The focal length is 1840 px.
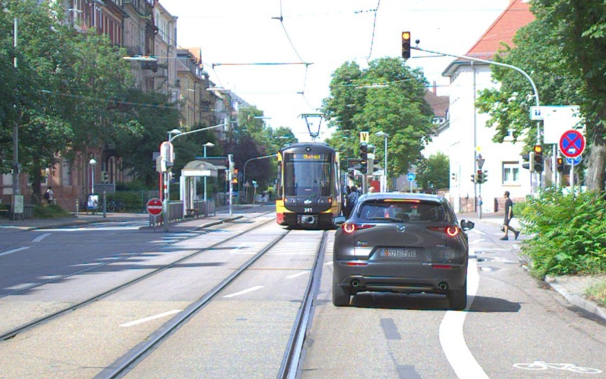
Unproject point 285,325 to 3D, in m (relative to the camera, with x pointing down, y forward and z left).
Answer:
(1.55, 20.94, 0.20)

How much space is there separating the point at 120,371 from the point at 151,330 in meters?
4.51

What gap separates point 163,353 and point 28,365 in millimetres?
2058

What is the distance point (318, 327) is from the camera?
68.8 feet

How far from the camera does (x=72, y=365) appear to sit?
16.0 m

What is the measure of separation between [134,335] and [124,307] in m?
4.79

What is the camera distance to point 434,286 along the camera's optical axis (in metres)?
23.5

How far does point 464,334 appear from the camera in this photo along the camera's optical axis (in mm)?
19838

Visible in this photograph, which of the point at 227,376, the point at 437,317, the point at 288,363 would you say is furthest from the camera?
the point at 437,317

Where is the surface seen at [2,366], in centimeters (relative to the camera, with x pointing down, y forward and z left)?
(151, 1579, 257)

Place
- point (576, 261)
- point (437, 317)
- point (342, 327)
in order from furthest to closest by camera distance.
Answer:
point (576, 261) > point (437, 317) > point (342, 327)

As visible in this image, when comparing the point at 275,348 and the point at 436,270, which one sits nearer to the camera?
the point at 275,348

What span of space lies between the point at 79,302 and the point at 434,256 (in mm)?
5232

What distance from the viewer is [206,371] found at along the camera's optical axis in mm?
15437

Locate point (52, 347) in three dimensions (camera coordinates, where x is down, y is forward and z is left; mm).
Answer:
(1514, 17706, 2407)

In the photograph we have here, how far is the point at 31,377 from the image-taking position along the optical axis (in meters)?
14.9

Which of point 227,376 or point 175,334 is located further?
point 175,334

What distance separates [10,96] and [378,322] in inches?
2347

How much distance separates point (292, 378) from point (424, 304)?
33.9 feet

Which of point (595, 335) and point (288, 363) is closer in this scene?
point (288, 363)

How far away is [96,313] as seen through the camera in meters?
22.9

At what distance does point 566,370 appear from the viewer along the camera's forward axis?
16460 millimetres

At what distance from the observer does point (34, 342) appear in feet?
61.1
